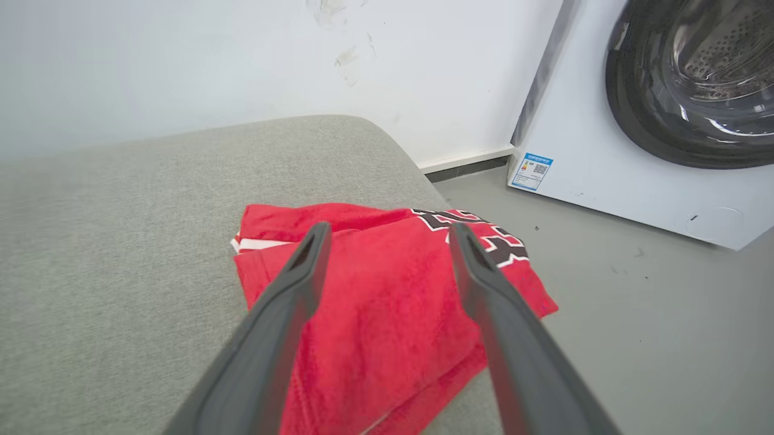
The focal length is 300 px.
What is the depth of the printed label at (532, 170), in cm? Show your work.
Actual size ≈ 10.4 cm
Opposite edges: (524, 188), (539, 156)
Apparent size = √((539 - 524)² + (188 - 156)²) = 35 px
Distance = focal length · actual size / apparent size = 300 · 10.4 / 35 = 89.1 cm
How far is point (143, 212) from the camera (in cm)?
24.8
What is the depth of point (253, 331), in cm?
6.7
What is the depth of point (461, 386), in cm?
15.9
